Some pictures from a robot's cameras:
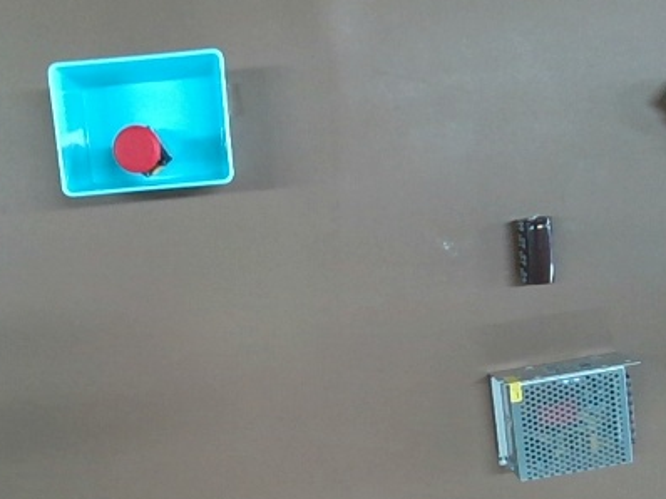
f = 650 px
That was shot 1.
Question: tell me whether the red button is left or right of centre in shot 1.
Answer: Left

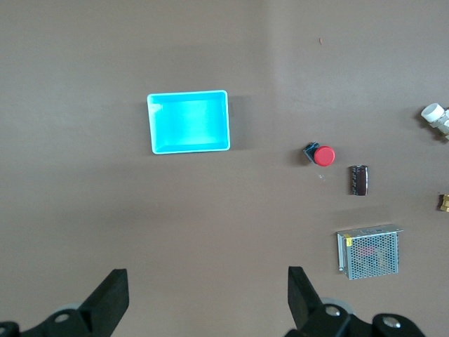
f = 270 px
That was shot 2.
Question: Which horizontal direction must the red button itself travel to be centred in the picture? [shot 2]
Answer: Left

